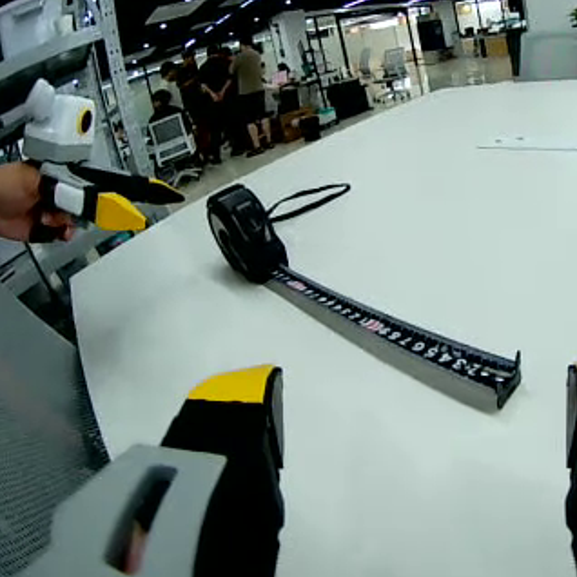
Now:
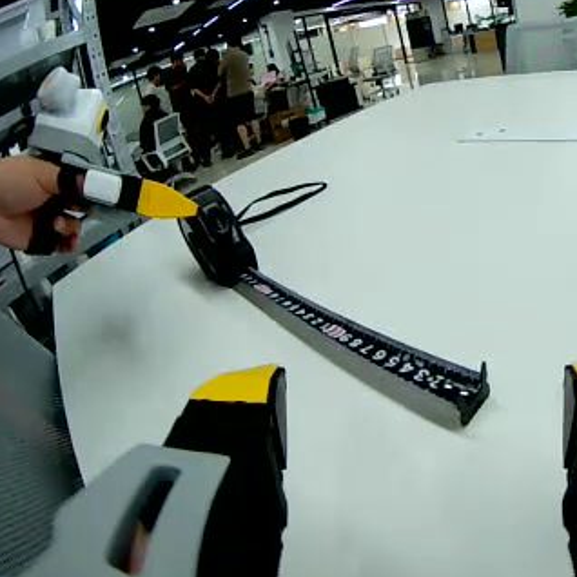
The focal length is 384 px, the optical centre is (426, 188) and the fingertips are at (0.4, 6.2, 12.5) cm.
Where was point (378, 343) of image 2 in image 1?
[416, 336]
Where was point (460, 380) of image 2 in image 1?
[496, 368]
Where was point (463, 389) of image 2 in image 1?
[499, 375]
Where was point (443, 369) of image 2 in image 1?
[480, 358]
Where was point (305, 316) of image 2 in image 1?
[342, 311]
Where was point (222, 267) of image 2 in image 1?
[253, 264]
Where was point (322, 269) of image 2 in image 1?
[353, 267]
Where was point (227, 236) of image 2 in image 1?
[260, 235]
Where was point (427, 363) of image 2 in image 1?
[464, 353]
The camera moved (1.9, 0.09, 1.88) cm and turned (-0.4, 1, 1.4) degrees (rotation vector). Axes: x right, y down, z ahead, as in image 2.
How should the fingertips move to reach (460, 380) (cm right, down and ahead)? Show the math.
Same point in image 1: (496, 368)
Lens distortion: too large to triangulate
Estimated depth ≈ 16.3 cm
Right of the camera ≈ 1.6 cm
Down from the camera ≈ 9.0 cm
From the fingertips = (right, down, depth) − fingertips = (1.6, 9.0, 16.3) − (0.4, 6.2, 12.5) = (1.2, 2.8, 3.8) cm
Would closing now pinch that exact spot? no
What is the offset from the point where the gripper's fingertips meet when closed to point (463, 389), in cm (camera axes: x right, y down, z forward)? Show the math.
Same point in image 1: (499, 375)
Lens distortion: too large to triangulate
Estimated depth ≈ 15.8 cm
Right of the camera ≈ 1.7 cm
Down from the camera ≈ 9.2 cm
From the fingertips = (right, down, depth) − fingertips = (1.7, 9.2, 15.8) − (0.4, 6.2, 12.5) = (1.3, 3.0, 3.3) cm
Would closing now pinch that exact spot? no
